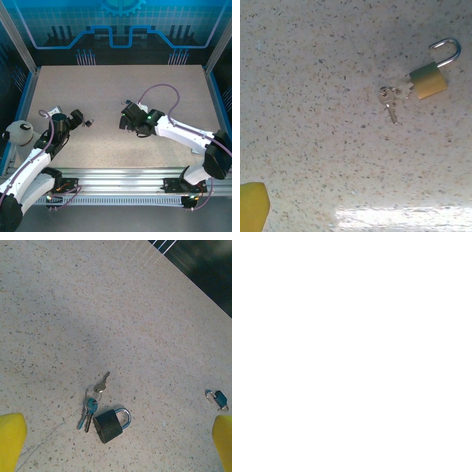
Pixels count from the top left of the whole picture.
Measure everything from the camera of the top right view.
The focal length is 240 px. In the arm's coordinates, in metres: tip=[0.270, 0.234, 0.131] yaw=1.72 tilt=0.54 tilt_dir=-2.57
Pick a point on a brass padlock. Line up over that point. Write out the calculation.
Brass padlock: at (428, 80)
Where the gripper would land: (420, 149)
Error right in the image ≈ 0.009 m
Error up in the image ≈ 0.057 m
Image right, in the arm's axes = (cos(yaw), sin(yaw)) = (cos(1.72), sin(1.72)) = (-0.149, 0.989)
Image up, in the arm's axes = (-sin(yaw), cos(yaw)) = (-0.989, -0.149)
Move = error right × image right + error up × image up = 0.009 × (-0.149, 0.989) + 0.057 × (-0.989, -0.149) = (-0.058, 0.000) m
Target = tip + move = (0.270, 0.234) + (-0.058, 0.000) = (0.212, 0.234) m
Length of the move = √((-0.058)² + 0.000²) = 0.058 m
Lined up before the move (within 0.02 m)? 0.058 ≥ 0.02, so no
